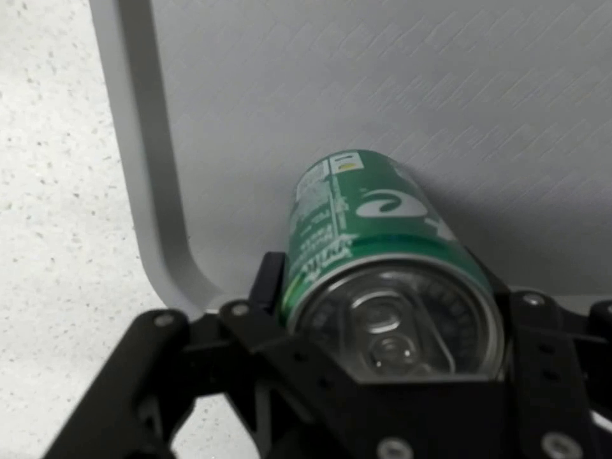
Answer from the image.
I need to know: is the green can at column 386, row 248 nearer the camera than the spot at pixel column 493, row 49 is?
yes
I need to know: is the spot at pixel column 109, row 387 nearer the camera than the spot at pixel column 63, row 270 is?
yes
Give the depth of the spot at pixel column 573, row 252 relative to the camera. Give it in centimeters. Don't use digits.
twenty-three centimetres
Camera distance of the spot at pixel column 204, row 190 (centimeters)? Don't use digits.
twenty-two centimetres
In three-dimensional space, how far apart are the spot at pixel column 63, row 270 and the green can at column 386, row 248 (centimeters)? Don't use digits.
twenty centimetres
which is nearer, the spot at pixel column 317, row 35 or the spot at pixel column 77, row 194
the spot at pixel column 317, row 35
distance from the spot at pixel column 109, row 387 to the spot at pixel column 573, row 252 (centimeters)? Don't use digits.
twenty-two centimetres
